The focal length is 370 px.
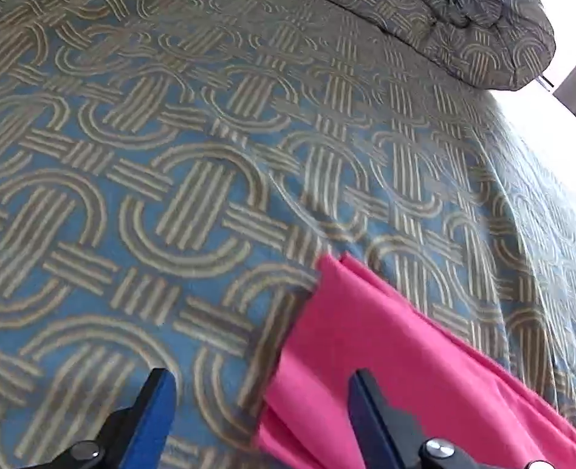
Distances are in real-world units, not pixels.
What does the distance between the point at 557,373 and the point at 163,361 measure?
280 millimetres

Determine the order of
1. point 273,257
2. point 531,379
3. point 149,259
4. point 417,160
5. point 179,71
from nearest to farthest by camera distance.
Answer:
point 149,259
point 273,257
point 531,379
point 179,71
point 417,160

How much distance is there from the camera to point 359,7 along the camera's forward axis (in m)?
0.494

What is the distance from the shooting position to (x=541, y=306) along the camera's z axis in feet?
0.773

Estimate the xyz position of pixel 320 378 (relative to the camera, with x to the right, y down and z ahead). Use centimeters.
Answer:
(1.4, 6.0, 14.8)

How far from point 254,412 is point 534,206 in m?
0.390

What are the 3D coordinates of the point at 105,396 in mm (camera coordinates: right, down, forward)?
(-67, 58, 116)

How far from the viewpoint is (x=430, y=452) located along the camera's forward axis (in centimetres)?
7.0

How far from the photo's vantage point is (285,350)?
0.503 feet

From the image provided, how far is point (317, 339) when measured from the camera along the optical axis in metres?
0.159

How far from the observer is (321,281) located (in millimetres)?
180

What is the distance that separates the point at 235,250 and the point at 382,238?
0.307 ft

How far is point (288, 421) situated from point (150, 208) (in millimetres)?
117

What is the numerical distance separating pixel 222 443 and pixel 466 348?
0.145 m

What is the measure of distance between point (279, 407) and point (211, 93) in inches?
8.18

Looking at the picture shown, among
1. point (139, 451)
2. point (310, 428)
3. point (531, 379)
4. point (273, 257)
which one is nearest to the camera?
point (139, 451)

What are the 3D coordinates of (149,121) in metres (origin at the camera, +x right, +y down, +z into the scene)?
(-0.082, -0.071, 0.211)

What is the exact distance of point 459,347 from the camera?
190mm

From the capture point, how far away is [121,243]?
6.25 inches

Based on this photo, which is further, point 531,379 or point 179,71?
point 179,71

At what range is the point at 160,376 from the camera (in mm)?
104

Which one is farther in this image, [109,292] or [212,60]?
[212,60]
